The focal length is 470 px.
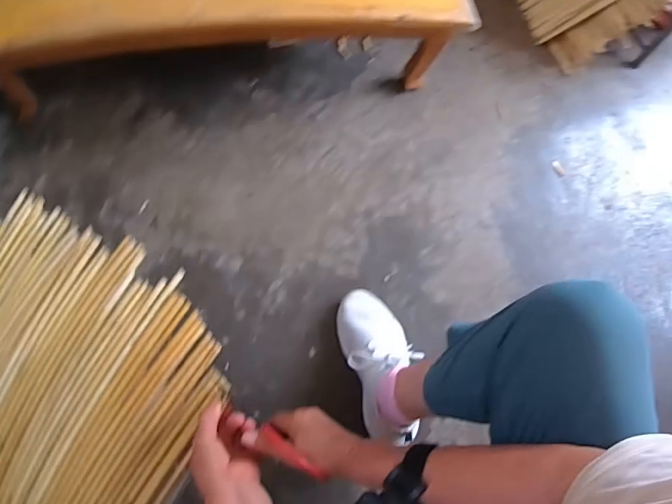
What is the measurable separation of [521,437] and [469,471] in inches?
2.25

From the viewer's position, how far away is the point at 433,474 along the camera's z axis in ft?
1.24

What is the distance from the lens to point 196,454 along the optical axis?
441mm

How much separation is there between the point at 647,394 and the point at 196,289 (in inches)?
26.77

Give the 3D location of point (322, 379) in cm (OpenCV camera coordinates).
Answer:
(-2.8, 20.9, 76.2)

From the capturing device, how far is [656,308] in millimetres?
878

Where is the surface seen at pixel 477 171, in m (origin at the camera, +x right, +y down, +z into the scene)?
(0.285, -0.162, 0.917)

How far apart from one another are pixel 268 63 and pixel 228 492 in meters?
0.82

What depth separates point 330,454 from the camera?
0.43 meters

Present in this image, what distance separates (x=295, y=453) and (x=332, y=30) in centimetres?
62.9

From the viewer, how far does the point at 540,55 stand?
3.482 ft

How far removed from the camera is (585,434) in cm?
33.6

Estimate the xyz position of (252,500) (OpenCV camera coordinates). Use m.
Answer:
(-0.091, 0.233, 0.398)

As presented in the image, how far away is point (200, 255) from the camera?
79.9 cm

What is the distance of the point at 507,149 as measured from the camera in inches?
37.09

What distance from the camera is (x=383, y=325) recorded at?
2.470ft
